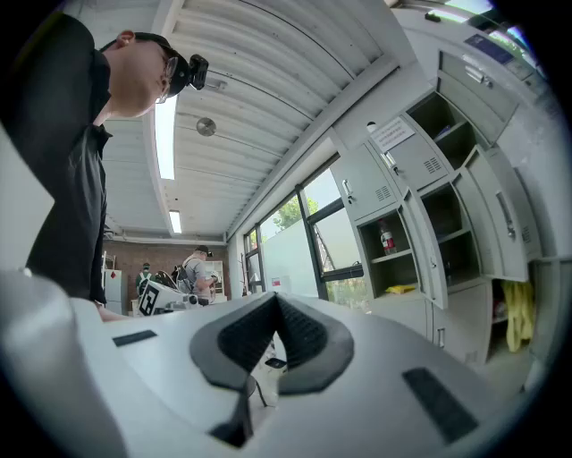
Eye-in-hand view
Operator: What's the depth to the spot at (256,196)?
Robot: 2.75 metres
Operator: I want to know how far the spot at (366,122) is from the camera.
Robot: 1.04 metres
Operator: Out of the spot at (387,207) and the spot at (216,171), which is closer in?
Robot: the spot at (387,207)
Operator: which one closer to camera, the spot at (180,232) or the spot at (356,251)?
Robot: the spot at (356,251)
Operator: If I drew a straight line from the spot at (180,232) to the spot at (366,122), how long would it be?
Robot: 4.25 metres
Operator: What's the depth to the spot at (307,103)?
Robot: 1.25 metres
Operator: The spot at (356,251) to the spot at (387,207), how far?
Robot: 1.03 metres
